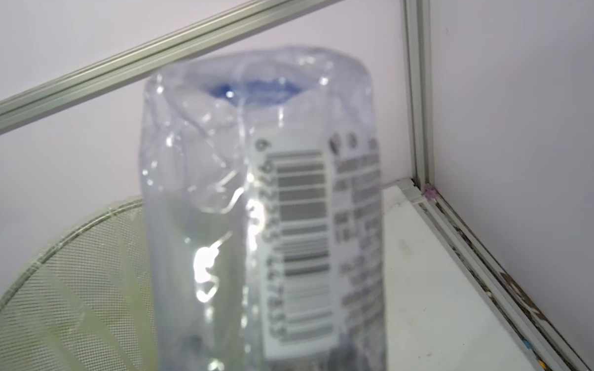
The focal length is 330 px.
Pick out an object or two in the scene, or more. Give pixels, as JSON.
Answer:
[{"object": "held bottle", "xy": [255, 235]}]

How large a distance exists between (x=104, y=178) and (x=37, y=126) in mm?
130

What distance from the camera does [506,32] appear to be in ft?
1.27

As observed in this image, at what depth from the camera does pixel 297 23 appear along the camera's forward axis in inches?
19.43

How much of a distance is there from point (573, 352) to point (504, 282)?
108mm

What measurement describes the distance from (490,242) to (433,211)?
10.4 centimetres

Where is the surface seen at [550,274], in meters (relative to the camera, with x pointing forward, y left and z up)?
(0.477, -0.326, -0.106)

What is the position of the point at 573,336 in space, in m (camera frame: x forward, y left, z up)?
(0.480, -0.351, -0.179)

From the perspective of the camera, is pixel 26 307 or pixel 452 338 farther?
pixel 452 338

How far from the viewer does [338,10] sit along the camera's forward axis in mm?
498

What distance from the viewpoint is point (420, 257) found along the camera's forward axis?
57.1 centimetres

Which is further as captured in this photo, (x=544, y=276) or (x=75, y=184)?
(x=75, y=184)

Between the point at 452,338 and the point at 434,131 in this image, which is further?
the point at 434,131

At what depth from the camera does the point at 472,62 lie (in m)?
0.46

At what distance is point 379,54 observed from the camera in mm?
559

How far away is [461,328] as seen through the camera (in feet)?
1.59

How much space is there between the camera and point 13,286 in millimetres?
320
